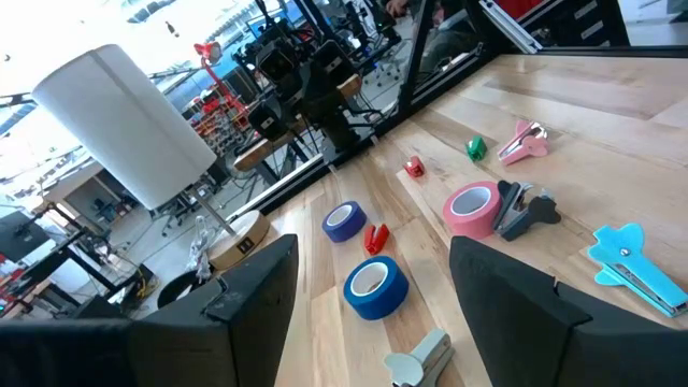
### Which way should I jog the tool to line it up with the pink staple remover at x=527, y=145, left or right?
right

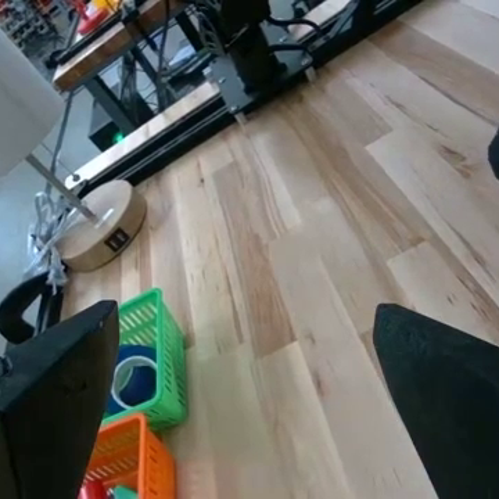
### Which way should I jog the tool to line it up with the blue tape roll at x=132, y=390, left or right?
left

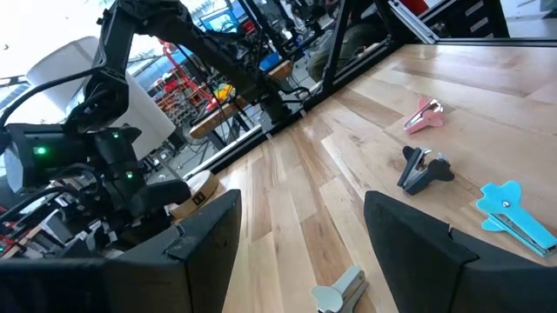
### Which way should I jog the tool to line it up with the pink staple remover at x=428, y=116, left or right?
right

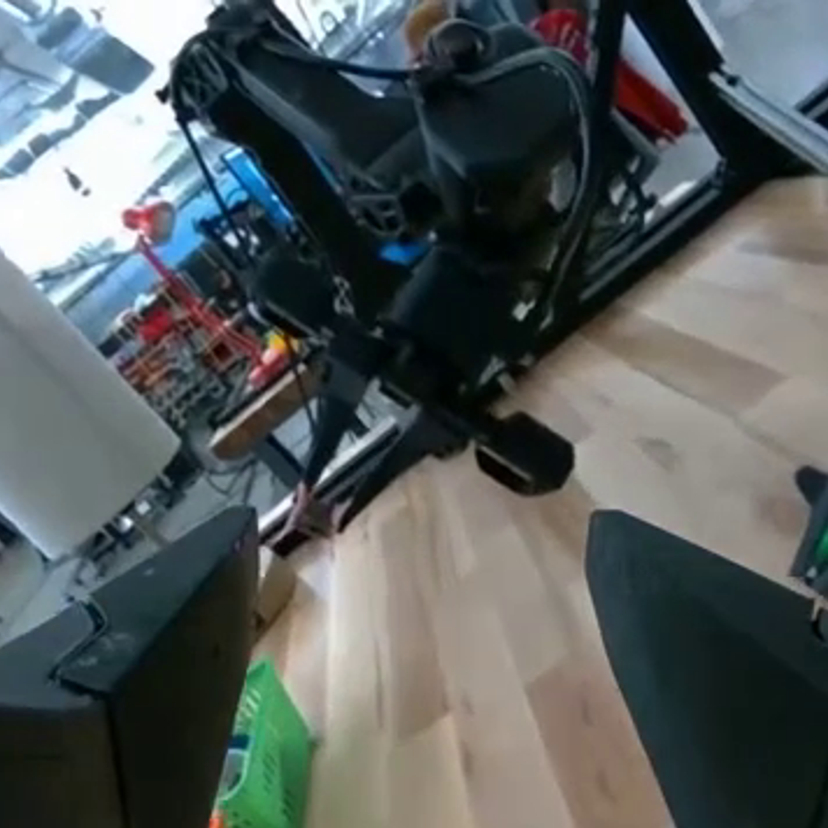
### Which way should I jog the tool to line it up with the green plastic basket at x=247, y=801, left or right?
left

